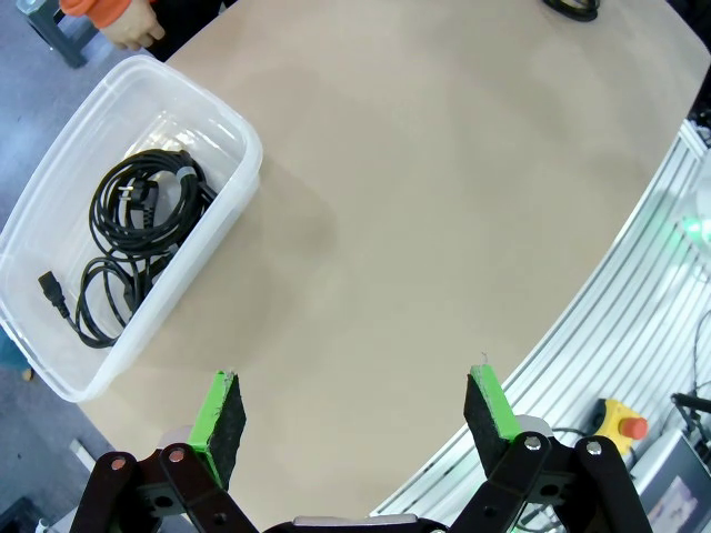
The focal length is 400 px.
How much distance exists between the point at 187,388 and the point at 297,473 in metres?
0.165

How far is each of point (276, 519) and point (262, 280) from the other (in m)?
0.297

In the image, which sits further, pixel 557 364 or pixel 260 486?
pixel 557 364

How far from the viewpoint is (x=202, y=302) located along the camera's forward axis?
441 millimetres

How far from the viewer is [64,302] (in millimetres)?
411

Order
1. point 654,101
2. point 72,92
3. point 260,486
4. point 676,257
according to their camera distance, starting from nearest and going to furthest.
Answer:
point 260,486
point 654,101
point 676,257
point 72,92

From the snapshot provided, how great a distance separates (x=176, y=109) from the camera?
413mm

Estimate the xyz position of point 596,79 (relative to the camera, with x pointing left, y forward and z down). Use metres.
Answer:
(-0.353, 0.465, -0.284)

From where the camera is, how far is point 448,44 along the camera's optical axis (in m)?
0.462

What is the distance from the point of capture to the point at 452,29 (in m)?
0.463

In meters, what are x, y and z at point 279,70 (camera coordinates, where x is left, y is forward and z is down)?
(0.094, 0.456, -0.255)

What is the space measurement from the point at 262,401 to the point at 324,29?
47.1cm

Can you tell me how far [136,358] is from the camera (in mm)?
435

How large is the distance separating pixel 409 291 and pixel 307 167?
0.183 m

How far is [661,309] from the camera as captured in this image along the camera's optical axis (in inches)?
23.65

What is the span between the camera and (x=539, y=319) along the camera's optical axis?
447 millimetres

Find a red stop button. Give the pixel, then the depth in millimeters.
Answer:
(631, 426), 497 millimeters

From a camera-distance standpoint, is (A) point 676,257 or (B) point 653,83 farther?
(A) point 676,257

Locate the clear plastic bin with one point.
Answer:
[228,200]
